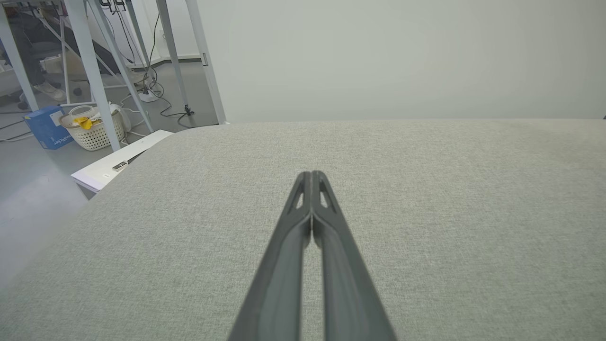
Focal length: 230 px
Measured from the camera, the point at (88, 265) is 209 millimetres away.
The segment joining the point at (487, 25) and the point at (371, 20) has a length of 257 millimetres.
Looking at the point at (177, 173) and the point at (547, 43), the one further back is the point at (547, 43).
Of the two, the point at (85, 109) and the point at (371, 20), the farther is the point at (85, 109).
